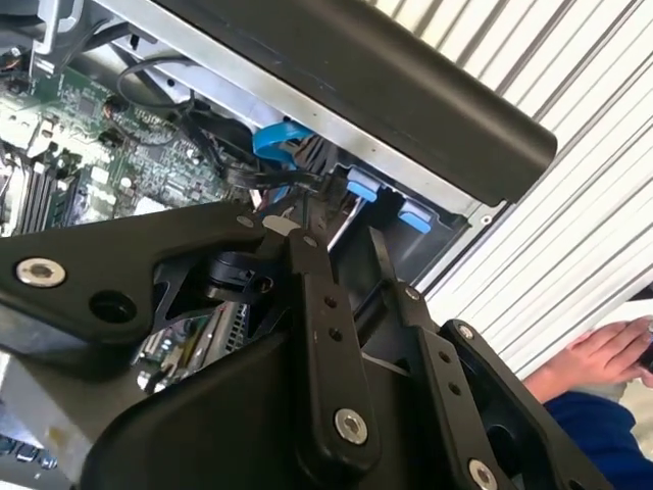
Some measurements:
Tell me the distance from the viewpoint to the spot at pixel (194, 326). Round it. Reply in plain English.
The z-distance from the camera to the spot at pixel (194, 326) is 0.35 metres.
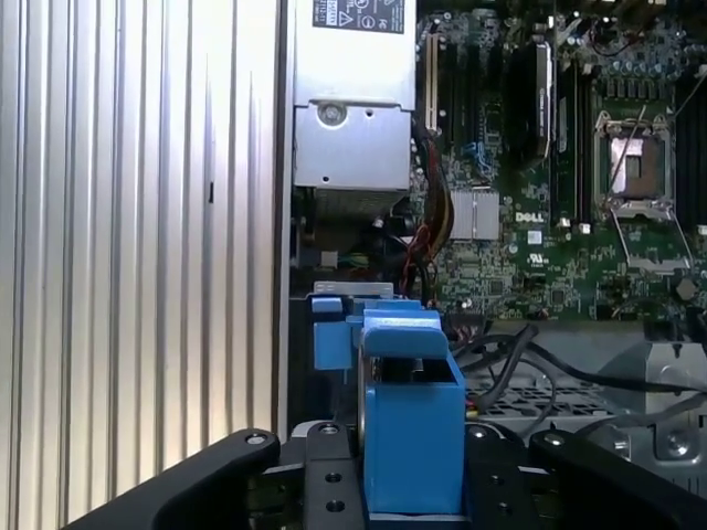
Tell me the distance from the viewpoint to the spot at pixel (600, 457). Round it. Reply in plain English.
The z-distance from the camera to the spot at pixel (600, 457) is 0.11 metres.
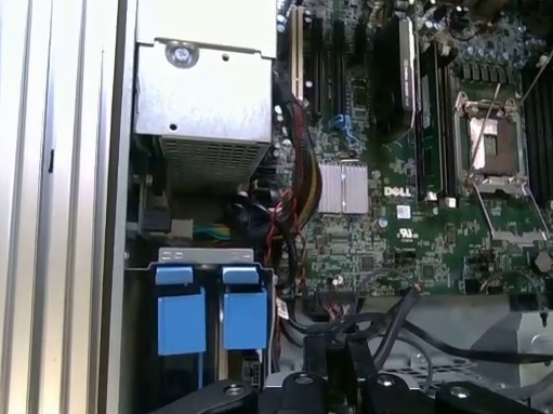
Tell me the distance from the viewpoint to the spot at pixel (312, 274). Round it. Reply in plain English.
The z-distance from the camera to the spot at pixel (312, 274) is 0.35 metres.
